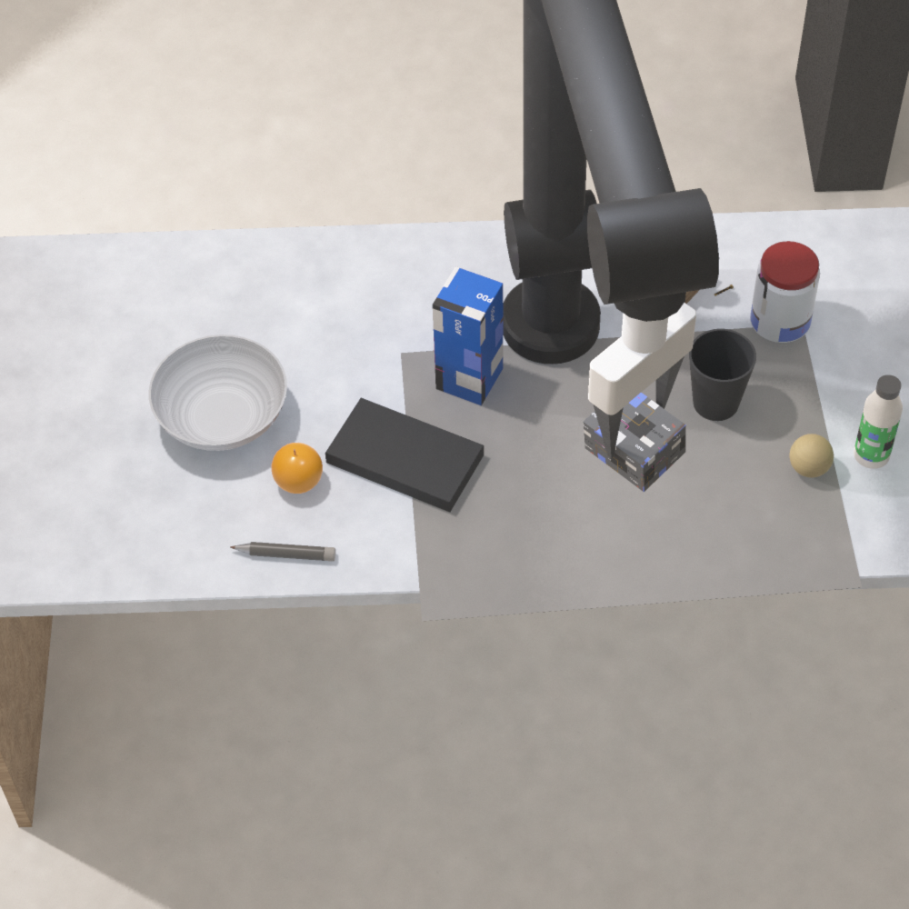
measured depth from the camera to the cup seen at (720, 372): 2.78 meters
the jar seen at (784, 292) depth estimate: 2.76 meters
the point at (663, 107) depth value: 3.96 meters
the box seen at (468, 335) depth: 2.68 meters
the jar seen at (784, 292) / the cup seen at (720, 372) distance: 0.14 meters
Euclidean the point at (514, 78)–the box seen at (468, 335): 1.46 meters
